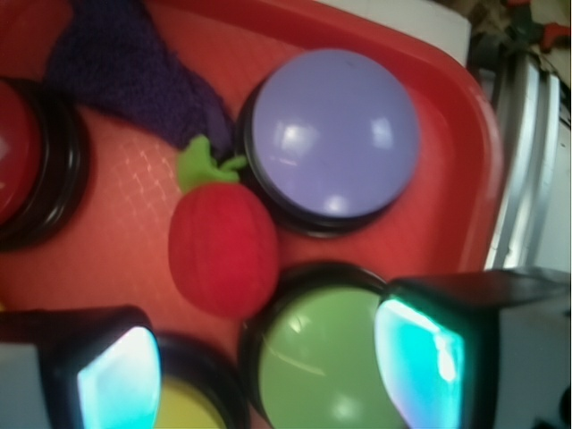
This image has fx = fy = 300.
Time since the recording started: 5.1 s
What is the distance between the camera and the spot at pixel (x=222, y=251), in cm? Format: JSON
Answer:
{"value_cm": 10.3}
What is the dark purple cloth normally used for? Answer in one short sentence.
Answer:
It is normally used for wiping or drying things.
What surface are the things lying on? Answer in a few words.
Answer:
A red plastic tray
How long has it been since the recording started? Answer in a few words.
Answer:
5.1 seconds
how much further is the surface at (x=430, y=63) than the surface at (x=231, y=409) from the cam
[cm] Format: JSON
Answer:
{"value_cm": 2.2}
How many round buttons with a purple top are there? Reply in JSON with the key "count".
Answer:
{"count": 1}
